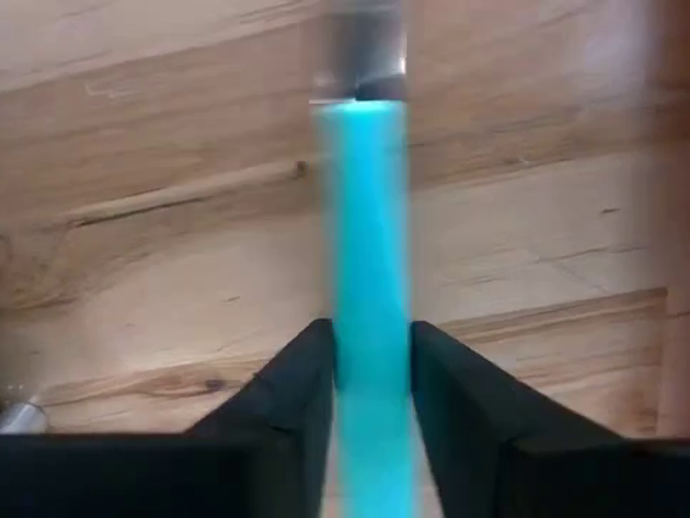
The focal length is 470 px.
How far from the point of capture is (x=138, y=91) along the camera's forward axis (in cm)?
8.6

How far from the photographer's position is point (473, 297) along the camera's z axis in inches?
4.08

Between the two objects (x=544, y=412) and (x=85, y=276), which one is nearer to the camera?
(x=544, y=412)

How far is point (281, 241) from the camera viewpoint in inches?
3.92

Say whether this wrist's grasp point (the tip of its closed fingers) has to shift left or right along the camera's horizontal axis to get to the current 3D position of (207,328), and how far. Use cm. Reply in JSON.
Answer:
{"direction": "left", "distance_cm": 4.1}

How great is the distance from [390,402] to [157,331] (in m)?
0.058

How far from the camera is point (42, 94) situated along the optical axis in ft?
0.286

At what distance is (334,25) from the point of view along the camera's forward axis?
0.263 feet

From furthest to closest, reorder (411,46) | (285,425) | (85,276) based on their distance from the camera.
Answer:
(85,276) → (411,46) → (285,425)

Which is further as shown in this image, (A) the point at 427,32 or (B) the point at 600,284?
(B) the point at 600,284

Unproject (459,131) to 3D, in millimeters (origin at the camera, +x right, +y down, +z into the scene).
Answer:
(21, -24, 87)

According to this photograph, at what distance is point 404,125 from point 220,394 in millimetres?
82

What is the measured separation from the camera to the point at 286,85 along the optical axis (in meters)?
0.085

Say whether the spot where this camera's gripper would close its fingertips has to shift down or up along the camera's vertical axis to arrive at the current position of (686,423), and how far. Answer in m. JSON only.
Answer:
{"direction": "down", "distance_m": 0.022}

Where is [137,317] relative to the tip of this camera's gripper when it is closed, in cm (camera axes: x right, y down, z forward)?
(-5.8, -0.6, 0.1)

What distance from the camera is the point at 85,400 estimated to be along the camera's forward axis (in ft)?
0.406

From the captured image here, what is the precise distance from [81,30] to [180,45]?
1.8 centimetres

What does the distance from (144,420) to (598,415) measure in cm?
12.0

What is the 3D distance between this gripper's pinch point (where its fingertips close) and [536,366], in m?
0.039

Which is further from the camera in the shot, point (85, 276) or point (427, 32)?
point (85, 276)

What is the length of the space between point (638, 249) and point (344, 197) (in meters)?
0.062

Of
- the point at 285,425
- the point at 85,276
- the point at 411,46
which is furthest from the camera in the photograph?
the point at 85,276

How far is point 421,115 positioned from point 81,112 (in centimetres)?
6.5

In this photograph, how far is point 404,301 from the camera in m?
0.099

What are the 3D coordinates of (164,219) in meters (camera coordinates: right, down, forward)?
(-0.038, -0.008, 0.098)

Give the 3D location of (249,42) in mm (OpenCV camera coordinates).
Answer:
(-17, -38, 82)

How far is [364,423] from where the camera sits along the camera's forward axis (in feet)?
0.336
